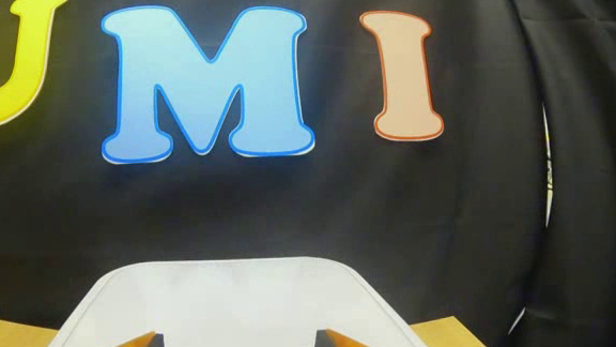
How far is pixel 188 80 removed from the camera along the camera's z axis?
0.501 m

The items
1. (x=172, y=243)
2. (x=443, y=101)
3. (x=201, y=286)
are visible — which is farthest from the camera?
(x=443, y=101)

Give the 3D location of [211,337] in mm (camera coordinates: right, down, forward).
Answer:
(-49, 101, 162)

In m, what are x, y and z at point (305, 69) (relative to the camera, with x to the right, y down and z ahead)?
(0.002, -0.200, 0.562)

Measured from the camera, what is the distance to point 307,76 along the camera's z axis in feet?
1.849

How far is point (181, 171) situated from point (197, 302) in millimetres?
354

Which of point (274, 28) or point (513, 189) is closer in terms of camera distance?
point (274, 28)

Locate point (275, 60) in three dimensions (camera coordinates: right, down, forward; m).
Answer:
(-0.046, -0.211, 0.540)

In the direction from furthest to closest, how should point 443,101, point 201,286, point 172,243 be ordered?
point 443,101 → point 172,243 → point 201,286

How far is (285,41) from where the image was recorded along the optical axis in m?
0.543

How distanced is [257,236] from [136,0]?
51.1 cm

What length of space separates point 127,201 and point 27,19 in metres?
0.443

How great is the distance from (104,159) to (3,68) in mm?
294

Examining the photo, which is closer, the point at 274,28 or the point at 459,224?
the point at 274,28

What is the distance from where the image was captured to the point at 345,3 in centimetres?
57.8

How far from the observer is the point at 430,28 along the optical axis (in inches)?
24.87

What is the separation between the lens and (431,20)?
0.632 metres

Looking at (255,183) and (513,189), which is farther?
(513,189)

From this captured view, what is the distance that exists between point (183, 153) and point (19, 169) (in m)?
0.297

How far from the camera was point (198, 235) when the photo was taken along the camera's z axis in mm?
529

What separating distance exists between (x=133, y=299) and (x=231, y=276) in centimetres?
7.5

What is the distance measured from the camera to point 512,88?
0.698m

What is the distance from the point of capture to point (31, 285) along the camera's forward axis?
44.5 centimetres
